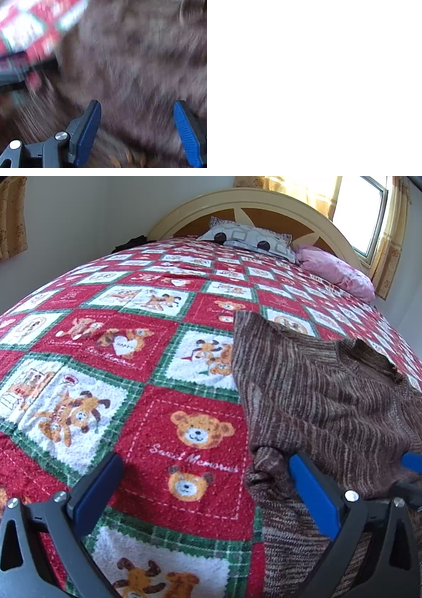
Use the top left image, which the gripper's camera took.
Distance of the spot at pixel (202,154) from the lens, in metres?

The distance between the lens and the spot at pixel (202,154) is 0.06 m.

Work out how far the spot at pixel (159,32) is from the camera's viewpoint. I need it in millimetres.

In this image, the depth of the spot at pixel (159,32) is roughly 181 mm.

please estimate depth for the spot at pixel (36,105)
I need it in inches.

The estimated depth of the spot at pixel (36,105) from the camera is 7 in.

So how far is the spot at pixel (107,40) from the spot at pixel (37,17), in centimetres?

The real-world distance between the spot at pixel (107,40) and the spot at pixel (37,17) is approximately 22 cm.

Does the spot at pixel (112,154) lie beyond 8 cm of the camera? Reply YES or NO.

YES

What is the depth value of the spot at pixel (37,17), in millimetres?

Relative to the camera, the spot at pixel (37,17) sits at a depth of 319 mm.

